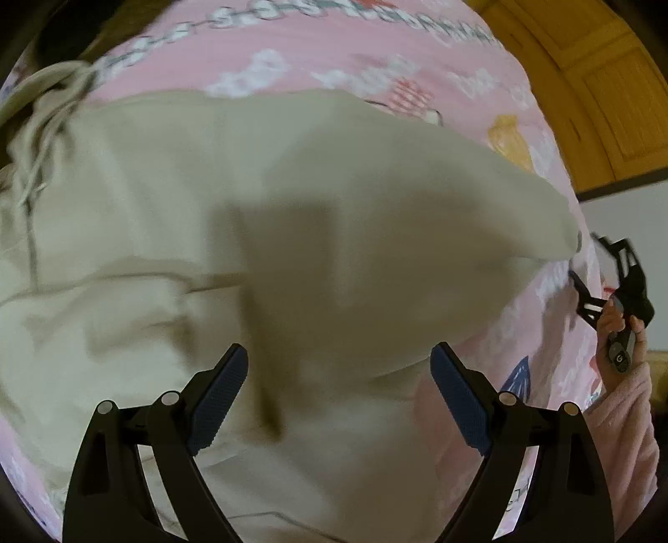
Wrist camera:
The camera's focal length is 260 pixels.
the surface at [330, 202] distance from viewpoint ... 21.3 centimeters.
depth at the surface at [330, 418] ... 20.5 centimeters.
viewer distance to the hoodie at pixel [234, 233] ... 19.4 centimeters.
